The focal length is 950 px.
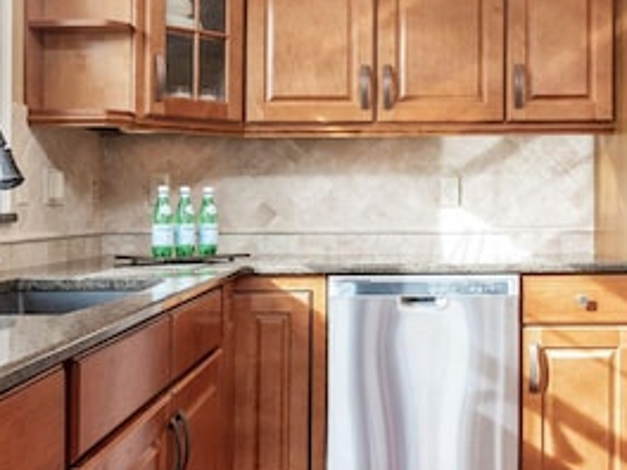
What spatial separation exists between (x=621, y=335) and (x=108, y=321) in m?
1.90

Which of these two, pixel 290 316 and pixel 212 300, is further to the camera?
pixel 290 316

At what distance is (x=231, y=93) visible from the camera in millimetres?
3232

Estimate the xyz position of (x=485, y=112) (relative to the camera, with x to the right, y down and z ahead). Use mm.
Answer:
(578, -409, 3160)

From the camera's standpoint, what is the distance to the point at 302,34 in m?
3.22

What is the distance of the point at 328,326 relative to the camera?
294 cm

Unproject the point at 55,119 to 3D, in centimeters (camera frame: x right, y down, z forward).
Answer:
(-79, -36, 302)

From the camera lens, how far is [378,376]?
2927 mm

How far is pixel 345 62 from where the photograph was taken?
321 centimetres

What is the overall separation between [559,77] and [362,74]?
66 centimetres

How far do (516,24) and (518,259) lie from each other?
855 mm

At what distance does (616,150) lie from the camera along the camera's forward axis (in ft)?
10.4

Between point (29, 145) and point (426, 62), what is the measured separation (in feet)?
4.23

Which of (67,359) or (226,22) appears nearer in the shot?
(67,359)

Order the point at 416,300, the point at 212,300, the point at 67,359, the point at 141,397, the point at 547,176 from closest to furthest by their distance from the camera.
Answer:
the point at 67,359 → the point at 141,397 → the point at 212,300 → the point at 416,300 → the point at 547,176

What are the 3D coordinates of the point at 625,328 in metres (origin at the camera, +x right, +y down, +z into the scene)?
(0.96, 0.29, 2.86)

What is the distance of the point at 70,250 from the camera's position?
10.6ft

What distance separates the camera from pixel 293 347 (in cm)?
295

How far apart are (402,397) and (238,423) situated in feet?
1.67

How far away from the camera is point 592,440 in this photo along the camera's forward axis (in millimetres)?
2875

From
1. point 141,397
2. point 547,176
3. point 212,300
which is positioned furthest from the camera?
point 547,176

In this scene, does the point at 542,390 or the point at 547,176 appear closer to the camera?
the point at 542,390

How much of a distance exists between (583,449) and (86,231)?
1.84 m
